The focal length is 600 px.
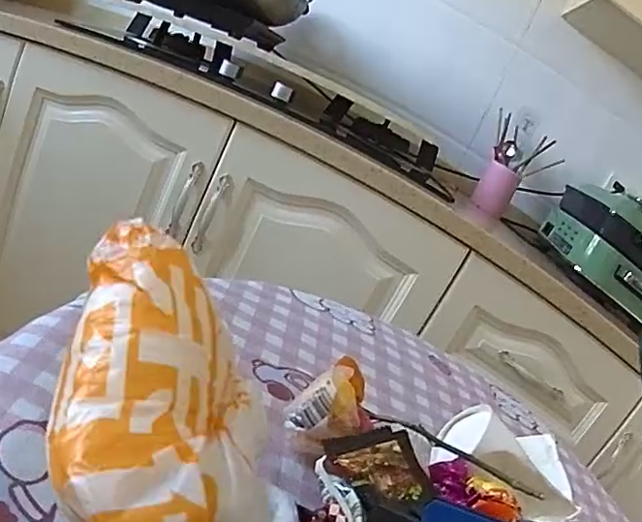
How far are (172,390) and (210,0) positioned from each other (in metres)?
1.124

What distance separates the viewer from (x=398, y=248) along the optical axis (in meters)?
0.936

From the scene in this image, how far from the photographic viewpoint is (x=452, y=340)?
959 mm

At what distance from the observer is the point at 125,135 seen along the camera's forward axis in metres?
0.945

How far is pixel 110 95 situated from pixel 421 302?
23.71 inches

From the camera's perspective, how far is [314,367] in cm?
38.9

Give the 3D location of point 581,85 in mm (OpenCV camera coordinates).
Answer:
(668, -458, 1355)

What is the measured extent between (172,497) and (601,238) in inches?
43.10

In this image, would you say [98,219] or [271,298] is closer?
[271,298]

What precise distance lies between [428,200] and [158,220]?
17.34 inches

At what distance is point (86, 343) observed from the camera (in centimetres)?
13.0

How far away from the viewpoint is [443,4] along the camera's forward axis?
1356mm

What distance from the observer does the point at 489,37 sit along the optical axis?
4.468ft

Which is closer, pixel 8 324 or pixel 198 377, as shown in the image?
pixel 198 377

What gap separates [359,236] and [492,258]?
0.212 metres

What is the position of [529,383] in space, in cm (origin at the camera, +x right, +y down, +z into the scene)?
(35.9, 18.3, 95.6)

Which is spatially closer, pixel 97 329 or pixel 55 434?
pixel 55 434

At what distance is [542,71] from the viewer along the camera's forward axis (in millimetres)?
1361

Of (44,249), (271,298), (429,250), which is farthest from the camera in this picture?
(44,249)

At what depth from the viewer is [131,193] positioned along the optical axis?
3.185 ft

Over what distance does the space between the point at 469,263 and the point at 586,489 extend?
497mm

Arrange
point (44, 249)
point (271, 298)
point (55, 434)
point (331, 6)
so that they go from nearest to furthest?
point (55, 434)
point (271, 298)
point (44, 249)
point (331, 6)

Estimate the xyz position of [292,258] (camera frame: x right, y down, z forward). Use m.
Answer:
(-0.045, -0.004, 0.963)
